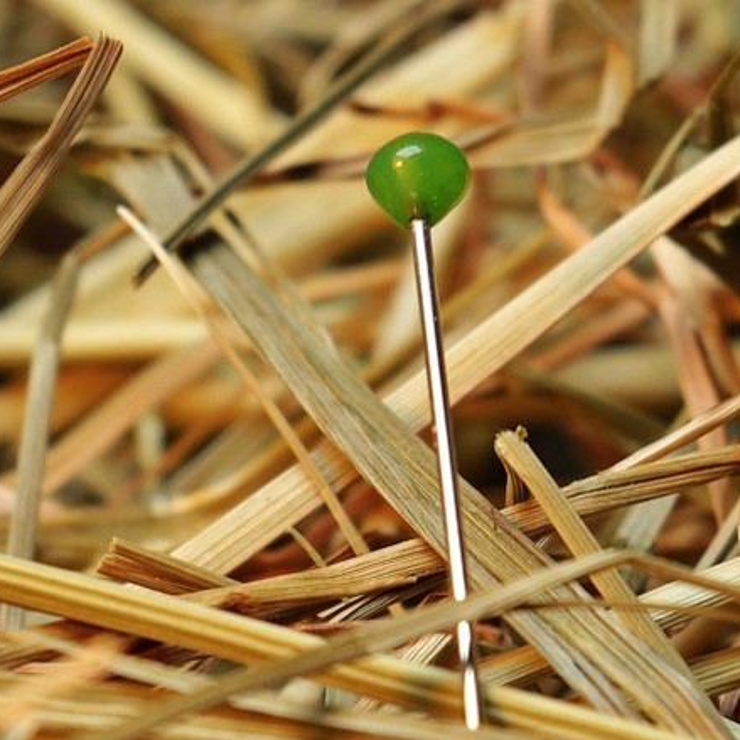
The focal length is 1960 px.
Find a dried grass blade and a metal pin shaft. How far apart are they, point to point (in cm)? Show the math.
Dried grass blade: at (509, 329), depth ≈ 10.8 cm
Metal pin shaft: at (444, 462), depth ≈ 9.9 cm
Difference across the image ≈ 0.8 cm
Depth difference = 10.8 - 9.9 = 0.9 cm
Total distance = √(difference across the image² + depth difference²) = √(0.8² + 0.9²) = 1.2 cm
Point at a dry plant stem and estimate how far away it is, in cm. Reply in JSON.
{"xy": [584, 506], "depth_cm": 10.1}
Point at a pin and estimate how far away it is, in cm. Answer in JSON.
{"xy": [422, 204], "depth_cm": 10.3}
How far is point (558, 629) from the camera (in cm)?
9.6
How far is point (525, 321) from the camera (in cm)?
10.8
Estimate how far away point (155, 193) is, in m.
0.118
